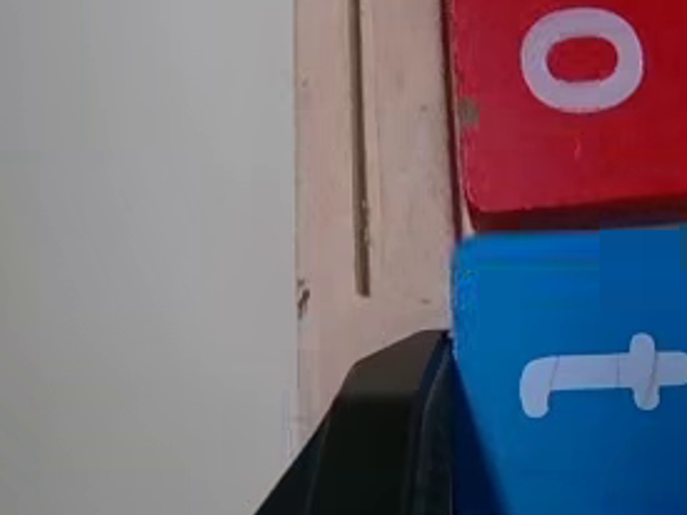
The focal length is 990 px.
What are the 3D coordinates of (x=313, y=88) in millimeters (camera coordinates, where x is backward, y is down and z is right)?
(-126, -21, -3)

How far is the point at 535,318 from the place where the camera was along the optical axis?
93 mm

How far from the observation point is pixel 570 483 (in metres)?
0.09

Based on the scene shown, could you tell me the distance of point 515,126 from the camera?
109 mm

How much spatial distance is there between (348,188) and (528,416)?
0.134 feet

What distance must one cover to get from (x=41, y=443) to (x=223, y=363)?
25mm

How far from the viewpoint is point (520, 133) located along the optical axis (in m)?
0.11

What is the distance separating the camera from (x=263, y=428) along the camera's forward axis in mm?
121

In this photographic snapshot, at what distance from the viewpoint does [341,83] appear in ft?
0.41

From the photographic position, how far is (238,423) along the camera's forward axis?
12.2 cm

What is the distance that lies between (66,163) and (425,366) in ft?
0.23

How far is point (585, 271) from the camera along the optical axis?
94mm

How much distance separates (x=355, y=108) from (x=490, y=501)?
54 mm

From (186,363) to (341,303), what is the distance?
0.071 feet

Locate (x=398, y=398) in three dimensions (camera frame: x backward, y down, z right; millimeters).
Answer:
(-79, 11, 4)

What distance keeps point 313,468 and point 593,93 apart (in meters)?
0.06

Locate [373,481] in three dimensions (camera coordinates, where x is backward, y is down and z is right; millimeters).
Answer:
(-70, 16, 2)

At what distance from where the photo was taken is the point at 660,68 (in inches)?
4.24
